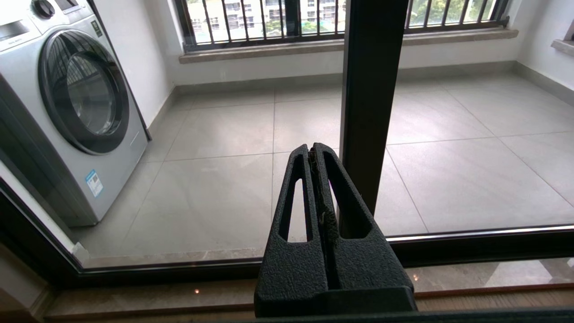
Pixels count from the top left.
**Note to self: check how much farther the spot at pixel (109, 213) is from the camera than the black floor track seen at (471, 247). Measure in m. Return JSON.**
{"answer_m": 0.29}

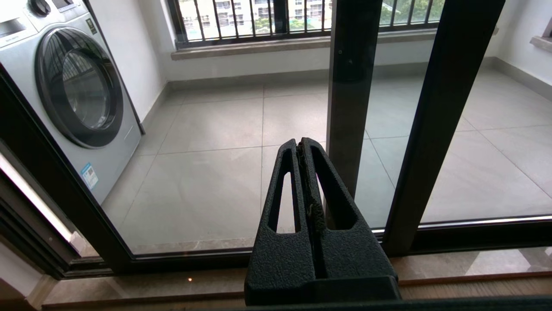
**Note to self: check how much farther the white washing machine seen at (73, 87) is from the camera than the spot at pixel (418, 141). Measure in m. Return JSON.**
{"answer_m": 0.40}

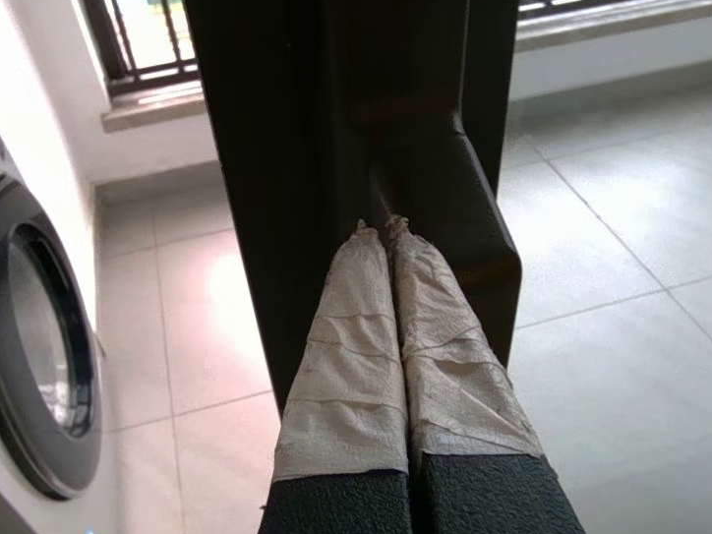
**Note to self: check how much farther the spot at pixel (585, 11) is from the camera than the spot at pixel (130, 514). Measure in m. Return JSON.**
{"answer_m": 0.72}

